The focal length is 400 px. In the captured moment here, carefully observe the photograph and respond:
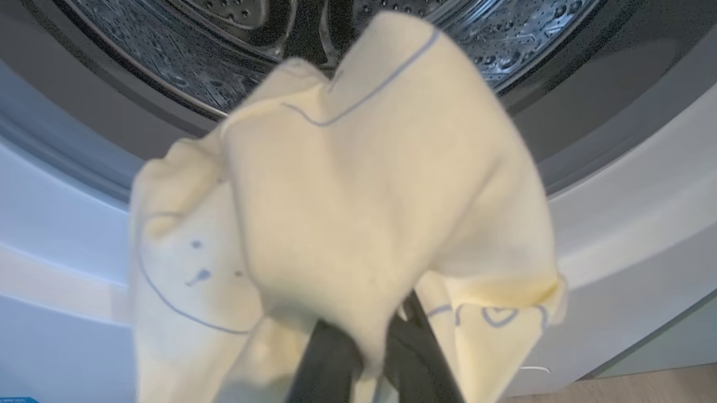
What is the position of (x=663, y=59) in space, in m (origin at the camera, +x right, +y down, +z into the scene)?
(0.135, -0.063, 0.166)

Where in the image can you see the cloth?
(360, 176)

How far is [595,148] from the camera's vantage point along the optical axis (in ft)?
0.621

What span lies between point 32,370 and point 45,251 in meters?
0.122

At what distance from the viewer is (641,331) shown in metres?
0.335

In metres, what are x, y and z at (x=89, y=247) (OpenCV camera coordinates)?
(-0.137, 0.024, 0.202)

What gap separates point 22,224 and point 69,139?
0.198 feet

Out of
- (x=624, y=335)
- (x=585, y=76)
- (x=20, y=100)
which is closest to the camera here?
(x=20, y=100)

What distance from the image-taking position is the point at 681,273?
0.836ft

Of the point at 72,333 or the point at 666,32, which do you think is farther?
the point at 72,333

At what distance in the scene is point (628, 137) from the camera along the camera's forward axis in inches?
7.35

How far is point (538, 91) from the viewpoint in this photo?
220 mm

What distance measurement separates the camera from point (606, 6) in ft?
0.654

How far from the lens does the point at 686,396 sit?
0.513 meters

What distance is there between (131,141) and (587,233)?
25.3 centimetres

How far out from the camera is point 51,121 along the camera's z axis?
6.08 inches

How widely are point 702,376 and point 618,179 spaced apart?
1.854 feet

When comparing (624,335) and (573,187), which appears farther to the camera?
(624,335)
